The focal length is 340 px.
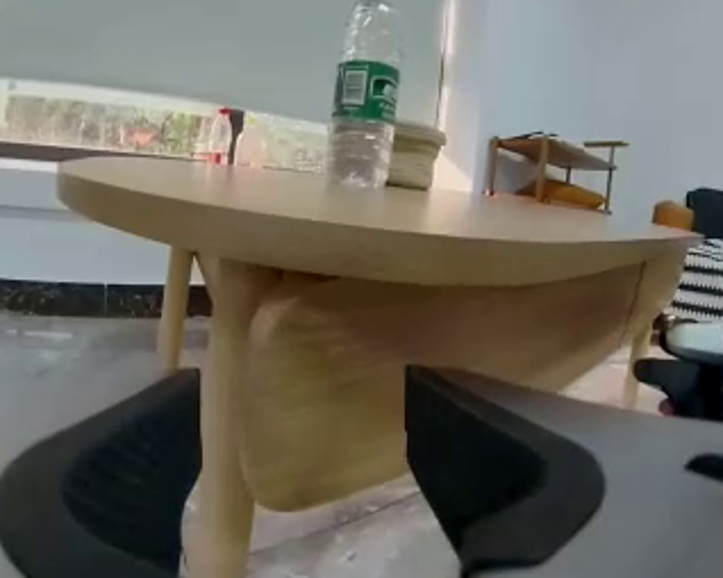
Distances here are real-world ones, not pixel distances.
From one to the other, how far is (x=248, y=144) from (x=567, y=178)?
6.098 ft

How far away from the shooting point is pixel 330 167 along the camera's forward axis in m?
0.331

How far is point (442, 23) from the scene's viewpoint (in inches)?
54.95

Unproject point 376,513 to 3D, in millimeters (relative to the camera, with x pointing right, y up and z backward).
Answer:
(33, -379, -568)

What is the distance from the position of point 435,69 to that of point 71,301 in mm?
1792

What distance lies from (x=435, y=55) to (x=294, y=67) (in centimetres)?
77.2

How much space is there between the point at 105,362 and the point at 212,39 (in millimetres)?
1075

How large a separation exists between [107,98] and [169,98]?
0.707ft

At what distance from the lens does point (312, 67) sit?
114.6 cm

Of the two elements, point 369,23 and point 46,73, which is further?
point 46,73

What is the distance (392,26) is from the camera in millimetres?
286

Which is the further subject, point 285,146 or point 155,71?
point 285,146

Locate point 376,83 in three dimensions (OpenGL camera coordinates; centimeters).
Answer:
(1.9, 19.6, -29.5)

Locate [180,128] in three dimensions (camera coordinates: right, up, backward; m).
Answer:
(-0.650, 0.559, -1.040)

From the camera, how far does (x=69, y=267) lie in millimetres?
789

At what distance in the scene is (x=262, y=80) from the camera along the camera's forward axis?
1.067 meters

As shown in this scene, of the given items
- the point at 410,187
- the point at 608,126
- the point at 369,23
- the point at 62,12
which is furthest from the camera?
the point at 608,126

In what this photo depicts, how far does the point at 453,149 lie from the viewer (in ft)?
5.076

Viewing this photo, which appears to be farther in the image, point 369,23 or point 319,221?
point 369,23

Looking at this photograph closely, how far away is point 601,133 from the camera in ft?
6.348

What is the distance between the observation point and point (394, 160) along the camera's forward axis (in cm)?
50.5

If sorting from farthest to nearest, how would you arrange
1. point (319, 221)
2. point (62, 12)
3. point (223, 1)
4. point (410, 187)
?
1. point (223, 1)
2. point (62, 12)
3. point (410, 187)
4. point (319, 221)

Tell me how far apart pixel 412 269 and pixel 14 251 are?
1.129m
